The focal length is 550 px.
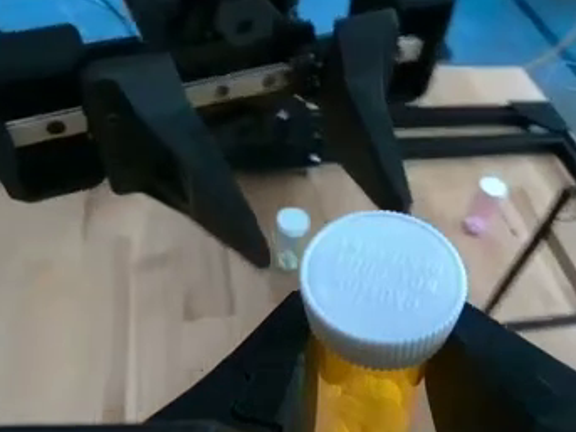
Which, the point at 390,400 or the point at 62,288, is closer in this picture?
the point at 390,400

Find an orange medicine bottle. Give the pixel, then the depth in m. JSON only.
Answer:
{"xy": [373, 333], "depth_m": 0.077}

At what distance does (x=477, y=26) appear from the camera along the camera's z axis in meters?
2.558

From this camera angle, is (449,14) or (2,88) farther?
(449,14)

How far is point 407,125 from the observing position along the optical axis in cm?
63.3

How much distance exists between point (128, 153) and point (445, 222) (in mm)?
430

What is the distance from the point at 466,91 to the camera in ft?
2.308

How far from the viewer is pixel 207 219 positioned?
6.32 inches

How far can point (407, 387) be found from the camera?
0.091 m

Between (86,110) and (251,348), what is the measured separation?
0.392ft

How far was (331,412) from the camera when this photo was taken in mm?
101

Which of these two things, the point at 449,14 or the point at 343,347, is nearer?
the point at 343,347

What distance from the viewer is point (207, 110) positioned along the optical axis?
7.80 inches

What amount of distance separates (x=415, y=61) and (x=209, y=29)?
0.273 ft

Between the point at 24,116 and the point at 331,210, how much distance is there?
39.5 cm

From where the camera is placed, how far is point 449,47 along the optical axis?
94.47 inches

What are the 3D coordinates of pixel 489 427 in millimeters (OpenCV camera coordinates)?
(26, 27, 68)

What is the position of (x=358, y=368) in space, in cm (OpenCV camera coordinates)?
(1.1, 2.4, 8.3)
